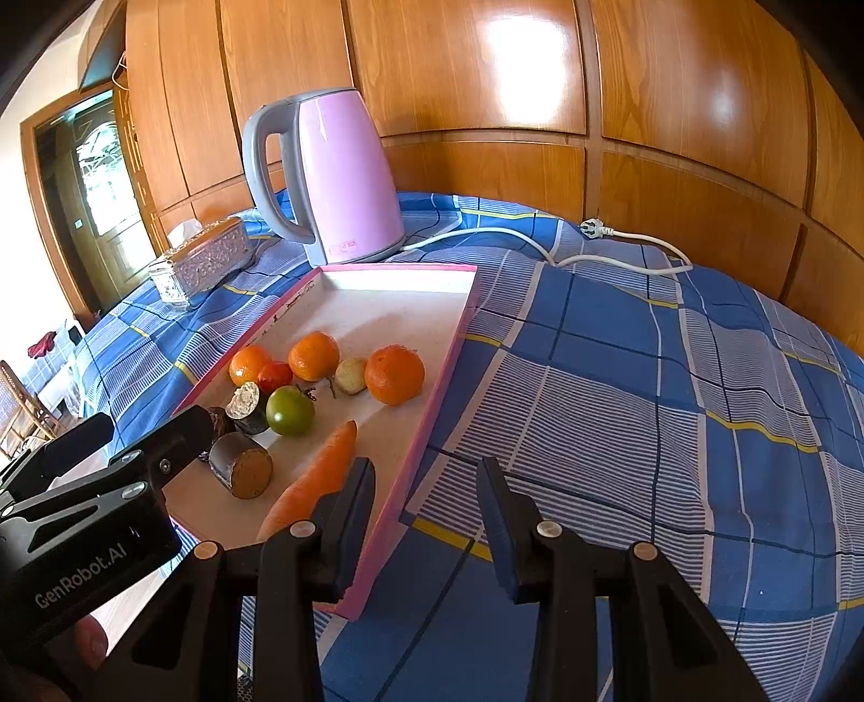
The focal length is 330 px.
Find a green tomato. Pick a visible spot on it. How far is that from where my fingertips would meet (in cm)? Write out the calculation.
Where the fingertips would meet: at (427, 467), depth ≈ 12.9 cm
Green tomato: at (290, 410), depth ≈ 19.9 cm
Ahead = object depth − fingertip depth = 19.9 − 12.9 = 7.0 cm
Right of the fingertips ≈ -8.7 cm
Down from the fingertips ≈ -1.5 cm
Straight-line distance = √(ahead² + right² + down²) = √(7.0² + (-8.7)² + (-1.5)²) = 11.3 cm
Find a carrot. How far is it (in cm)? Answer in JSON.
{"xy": [319, 480], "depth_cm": 15.9}
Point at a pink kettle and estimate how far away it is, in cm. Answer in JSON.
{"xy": [335, 179], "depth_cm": 33.0}
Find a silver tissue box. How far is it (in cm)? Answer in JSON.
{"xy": [202, 259], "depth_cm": 42.3}
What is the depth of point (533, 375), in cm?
24.2
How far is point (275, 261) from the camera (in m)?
0.491
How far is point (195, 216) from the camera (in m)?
0.835
